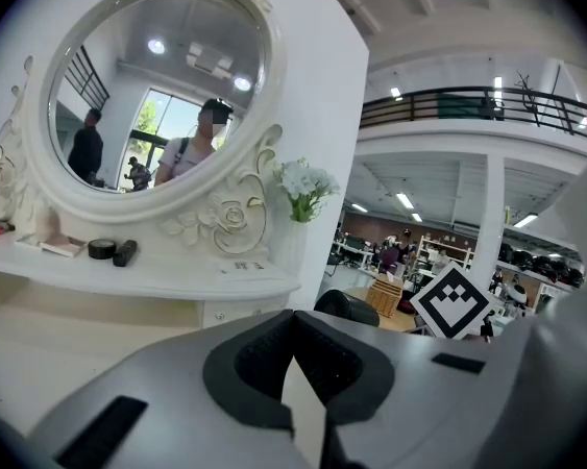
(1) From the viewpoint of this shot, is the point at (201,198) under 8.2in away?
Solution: No
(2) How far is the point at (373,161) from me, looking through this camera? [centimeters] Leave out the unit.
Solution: 283.3
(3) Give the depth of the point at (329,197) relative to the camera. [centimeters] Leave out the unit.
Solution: 54.8
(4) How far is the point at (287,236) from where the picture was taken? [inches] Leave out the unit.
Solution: 15.2
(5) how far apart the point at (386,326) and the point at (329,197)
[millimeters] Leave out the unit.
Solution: 491
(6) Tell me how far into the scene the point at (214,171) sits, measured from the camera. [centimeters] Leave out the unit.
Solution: 25.8
